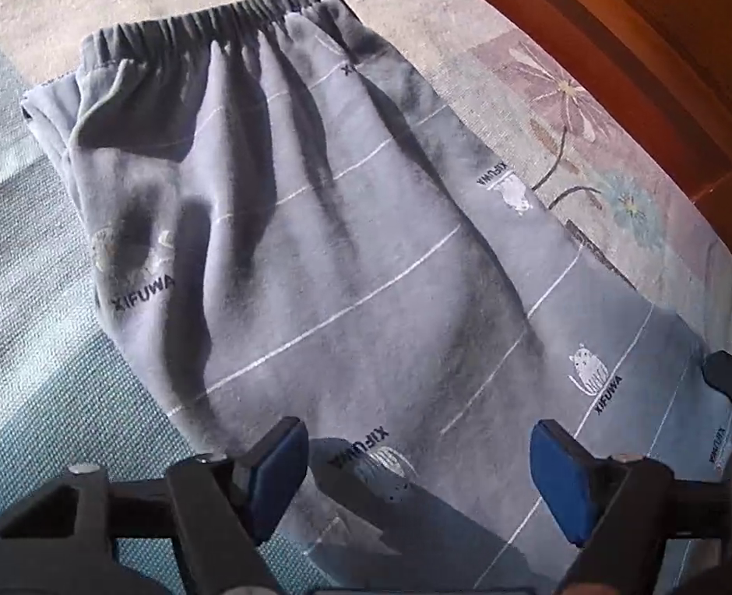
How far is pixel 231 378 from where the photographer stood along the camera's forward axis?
0.171 metres

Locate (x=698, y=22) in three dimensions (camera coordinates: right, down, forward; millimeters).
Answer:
(233, -198, 331)

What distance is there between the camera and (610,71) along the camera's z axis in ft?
1.261

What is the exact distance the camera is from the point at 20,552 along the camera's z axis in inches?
2.61

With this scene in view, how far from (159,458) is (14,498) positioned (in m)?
0.052

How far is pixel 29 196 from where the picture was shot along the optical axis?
20.7 centimetres

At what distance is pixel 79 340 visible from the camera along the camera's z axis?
18.8 cm

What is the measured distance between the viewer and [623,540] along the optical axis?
0.070 metres

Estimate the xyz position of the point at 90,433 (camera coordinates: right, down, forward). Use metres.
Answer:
(-0.092, 0.044, 0.173)

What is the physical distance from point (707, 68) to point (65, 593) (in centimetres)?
45.2

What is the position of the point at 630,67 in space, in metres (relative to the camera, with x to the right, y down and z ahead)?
(0.193, -0.172, 0.375)

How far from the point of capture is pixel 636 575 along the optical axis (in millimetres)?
62

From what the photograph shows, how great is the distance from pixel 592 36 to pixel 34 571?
444 mm

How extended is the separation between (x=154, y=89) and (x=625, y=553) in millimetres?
214

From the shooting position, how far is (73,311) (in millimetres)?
193

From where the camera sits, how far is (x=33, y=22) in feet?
0.836
